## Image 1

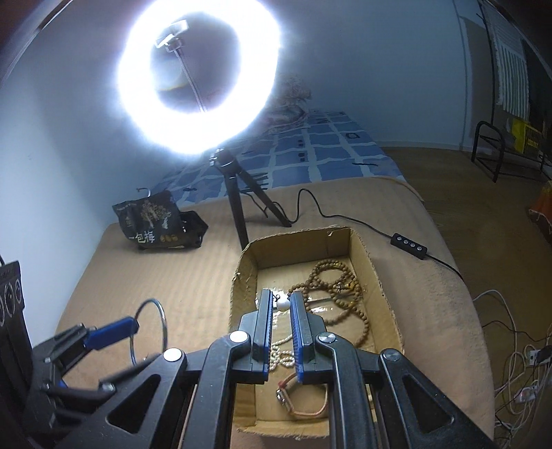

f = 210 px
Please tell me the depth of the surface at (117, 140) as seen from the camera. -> ~634 millimetres.
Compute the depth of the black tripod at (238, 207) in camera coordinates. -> ~355 millimetres.
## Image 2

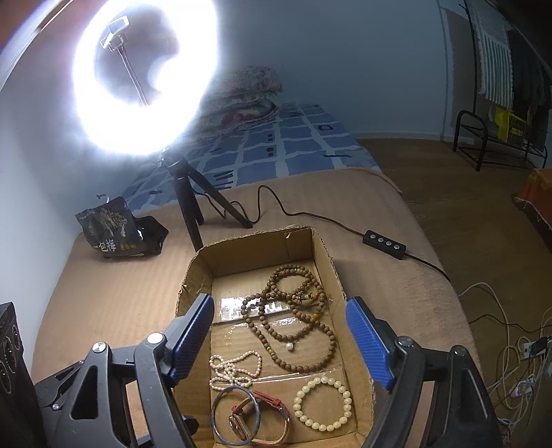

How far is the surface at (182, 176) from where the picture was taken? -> ~287 millimetres.
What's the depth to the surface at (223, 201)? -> ~349 millimetres.
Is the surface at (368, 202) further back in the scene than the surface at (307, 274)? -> Yes.
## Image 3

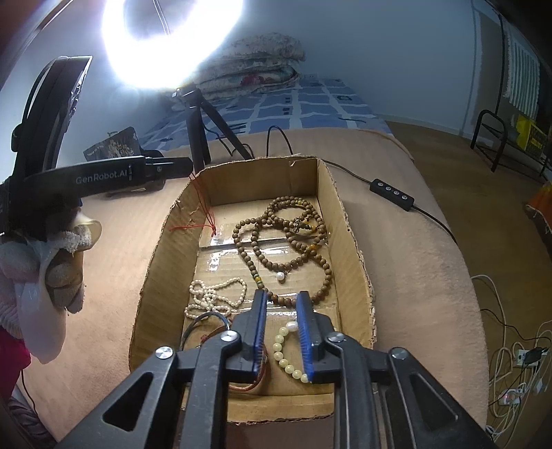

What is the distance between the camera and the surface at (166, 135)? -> ~649 millimetres.
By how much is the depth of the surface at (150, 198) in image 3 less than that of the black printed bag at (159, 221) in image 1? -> 55 millimetres.
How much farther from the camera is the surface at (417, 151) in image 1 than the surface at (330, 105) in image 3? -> 687 millimetres.
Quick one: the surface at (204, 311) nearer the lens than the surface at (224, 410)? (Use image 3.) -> No.
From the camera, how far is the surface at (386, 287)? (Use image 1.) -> ~287 millimetres.
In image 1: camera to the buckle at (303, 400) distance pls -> ~194 millimetres.
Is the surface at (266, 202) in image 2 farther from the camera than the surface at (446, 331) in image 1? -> Yes.
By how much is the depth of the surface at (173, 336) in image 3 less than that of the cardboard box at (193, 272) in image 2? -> 92 millimetres.
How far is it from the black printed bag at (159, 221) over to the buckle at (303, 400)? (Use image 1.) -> ~434 millimetres.
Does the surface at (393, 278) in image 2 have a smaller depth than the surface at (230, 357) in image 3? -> No.
